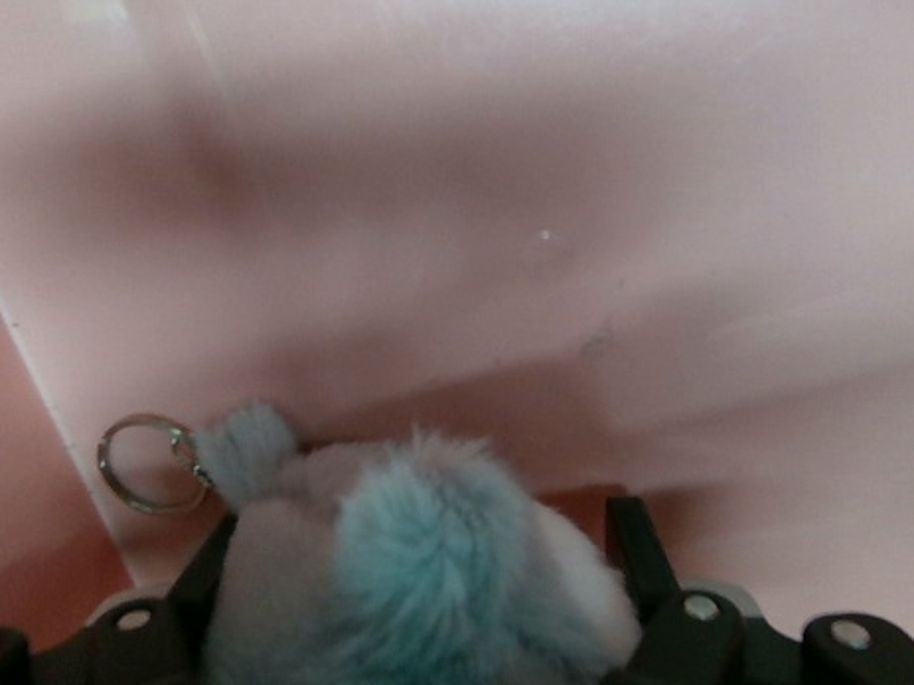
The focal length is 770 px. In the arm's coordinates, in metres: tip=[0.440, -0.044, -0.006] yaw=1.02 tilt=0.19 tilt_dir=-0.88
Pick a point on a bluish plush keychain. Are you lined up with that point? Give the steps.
Bluish plush keychain: pixel (415, 573)
Spot straight below the gripper: (437, 527)
Error right in the image ~ 0.002 m
Error up in the image ~ 0.022 m (as if seen from straight overhead; perspective puts the point's pixel below the landing spot)
Image right, in the arm's axes = (cos(yaw), sin(yaw)) = (cos(1.02), sin(1.02)) = (0.523, 0.852)
Image up, in the arm's axes = (-sin(yaw), cos(yaw)) = (-0.852, 0.523)
Move = error right * image right + error up * image up = 0.002 * (0.523, 0.852) + 0.022 * (-0.852, 0.523) = (-0.018, 0.013) m
Goal = tip + move = (0.440, -0.044) + (-0.018, 0.013) = (0.422, -0.031) m
Distance to move = sqrt((-0.018)**2 + 0.013**2) = 0.022 m
Lined up (within 0.02 m)? 0.022 >= 0.02, so no
